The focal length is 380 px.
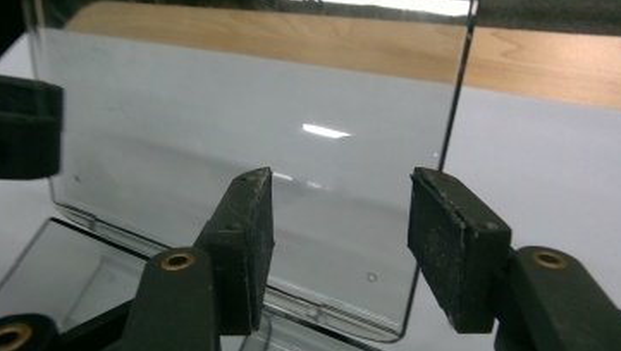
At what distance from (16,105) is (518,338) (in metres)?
0.218

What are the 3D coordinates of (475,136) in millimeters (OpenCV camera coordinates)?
(93, -22, 208)

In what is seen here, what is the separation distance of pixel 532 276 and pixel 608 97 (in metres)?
0.228

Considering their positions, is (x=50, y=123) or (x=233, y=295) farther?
(x=50, y=123)

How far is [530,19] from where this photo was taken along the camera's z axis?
1155 millimetres

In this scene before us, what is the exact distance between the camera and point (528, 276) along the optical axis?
0.199 feet

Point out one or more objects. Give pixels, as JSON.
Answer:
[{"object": "lid", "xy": [241, 121]}]

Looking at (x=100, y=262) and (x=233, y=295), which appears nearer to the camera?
(x=233, y=295)

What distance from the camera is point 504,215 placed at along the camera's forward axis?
18.1 centimetres

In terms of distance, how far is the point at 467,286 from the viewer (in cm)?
7.1

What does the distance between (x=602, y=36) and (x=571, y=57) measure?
0.027 metres

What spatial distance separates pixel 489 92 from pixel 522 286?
188 millimetres

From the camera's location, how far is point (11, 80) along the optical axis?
176mm

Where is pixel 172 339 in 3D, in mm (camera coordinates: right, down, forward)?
(-18, 21, 48)

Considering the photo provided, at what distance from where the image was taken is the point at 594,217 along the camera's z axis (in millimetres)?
170

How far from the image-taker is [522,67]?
25.0 cm

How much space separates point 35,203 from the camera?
271 millimetres

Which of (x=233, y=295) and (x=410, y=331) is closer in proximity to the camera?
(x=233, y=295)
